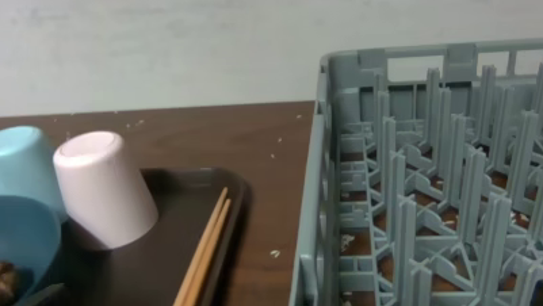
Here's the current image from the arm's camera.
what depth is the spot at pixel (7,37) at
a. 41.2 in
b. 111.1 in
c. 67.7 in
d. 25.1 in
d
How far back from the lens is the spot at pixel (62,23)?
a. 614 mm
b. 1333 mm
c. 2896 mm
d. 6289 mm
a
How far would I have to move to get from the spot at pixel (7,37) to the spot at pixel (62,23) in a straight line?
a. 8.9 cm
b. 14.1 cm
a
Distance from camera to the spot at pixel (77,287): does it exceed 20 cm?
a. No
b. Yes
b
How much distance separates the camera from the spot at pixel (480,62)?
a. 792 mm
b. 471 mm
b
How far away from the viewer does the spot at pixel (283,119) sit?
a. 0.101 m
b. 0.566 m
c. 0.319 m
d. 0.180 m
b
